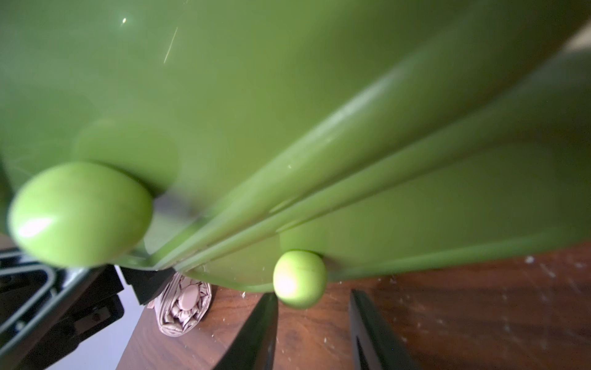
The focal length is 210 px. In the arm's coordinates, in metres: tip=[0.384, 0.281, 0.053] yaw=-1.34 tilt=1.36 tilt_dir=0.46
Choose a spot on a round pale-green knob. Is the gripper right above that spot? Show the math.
Round pale-green knob: at (300, 270)
Spot straight below the gripper: (344, 317)
Gap right in the picture ≈ 0.018 m (as if seen from straight overhead; perspective puts the point's pixel left of the landing spot)
Gap up in the picture ≈ 0.003 m
Picture right, in the arm's axes = (cos(yaw), sin(yaw)) = (cos(-1.34), sin(-1.34)) = (0.229, -0.973)
Picture up, in the arm's axes = (-sin(yaw), cos(yaw)) = (0.973, 0.229)
Move = gap right · picture right + gap up · picture up = 0.018 · (0.229, -0.973) + 0.003 · (0.973, 0.229) = (0.007, -0.017) m
Goal = tip + move = (0.384, 0.281) + (0.007, -0.017) = (0.391, 0.264) m
Distance to move = √(0.007² + (-0.017)²) = 0.018 m
Lined up (within 0.02 m)? 0.018 < 0.02, so yes
